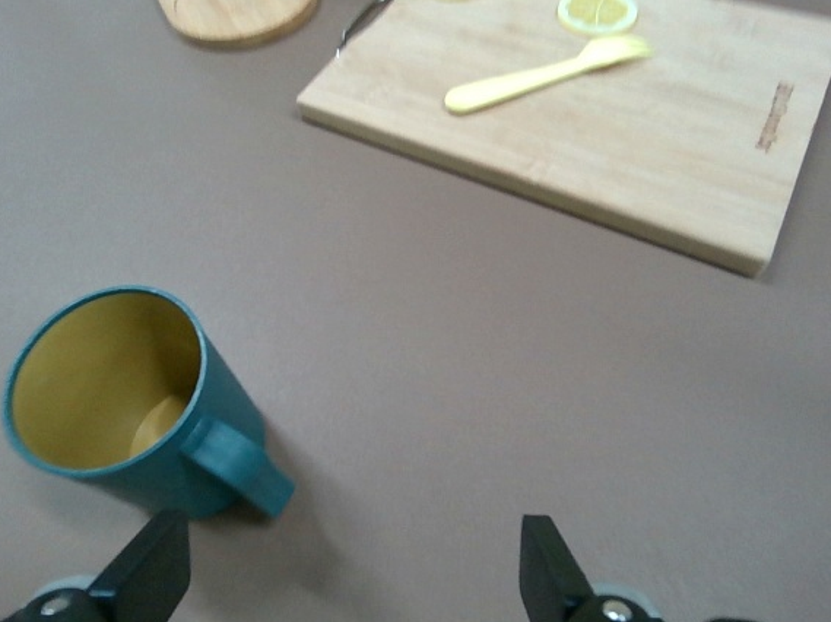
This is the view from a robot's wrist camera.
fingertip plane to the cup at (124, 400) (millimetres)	127
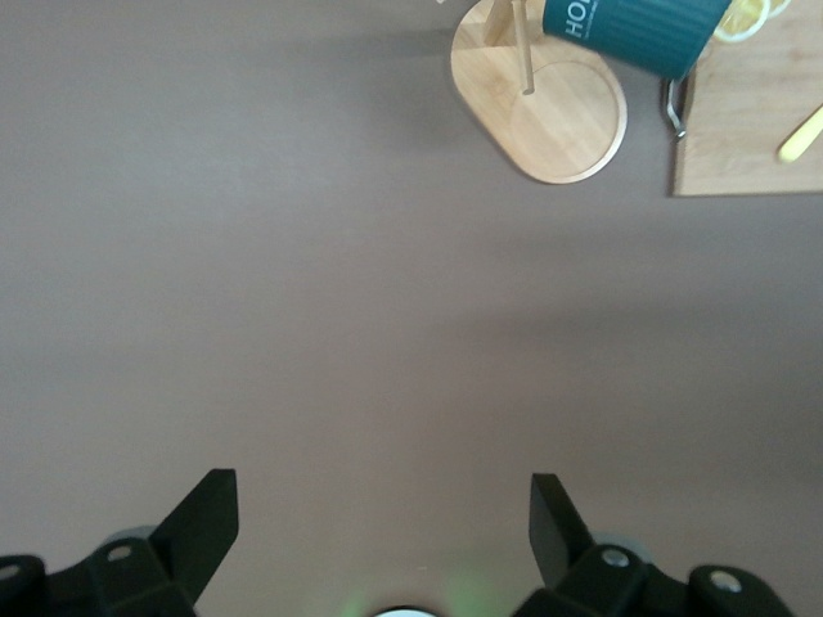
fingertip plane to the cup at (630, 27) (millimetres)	145
